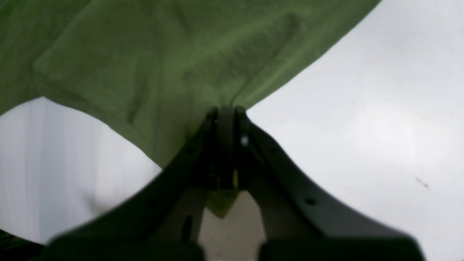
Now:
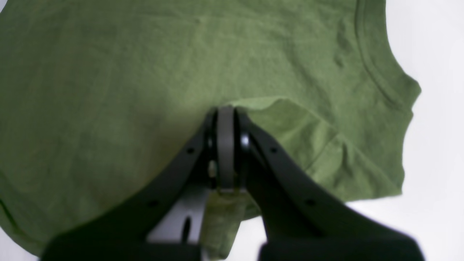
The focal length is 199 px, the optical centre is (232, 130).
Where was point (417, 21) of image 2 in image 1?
out of view
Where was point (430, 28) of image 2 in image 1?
out of view
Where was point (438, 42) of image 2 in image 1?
out of view
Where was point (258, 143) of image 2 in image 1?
on the gripper
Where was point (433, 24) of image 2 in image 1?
out of view
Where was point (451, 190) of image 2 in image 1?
out of view
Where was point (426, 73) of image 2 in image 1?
out of view
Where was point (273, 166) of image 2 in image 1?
on the gripper
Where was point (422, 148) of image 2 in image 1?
out of view
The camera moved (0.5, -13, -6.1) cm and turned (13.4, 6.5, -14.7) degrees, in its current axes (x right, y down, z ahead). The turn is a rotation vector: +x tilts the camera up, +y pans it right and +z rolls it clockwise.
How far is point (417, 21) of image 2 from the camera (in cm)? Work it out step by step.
Match in image 1: out of view, so can't triangulate
Estimated depth: about 20.5 cm
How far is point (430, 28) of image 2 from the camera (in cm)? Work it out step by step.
Match in image 1: out of view, so can't triangulate
Estimated depth: about 20.1 cm
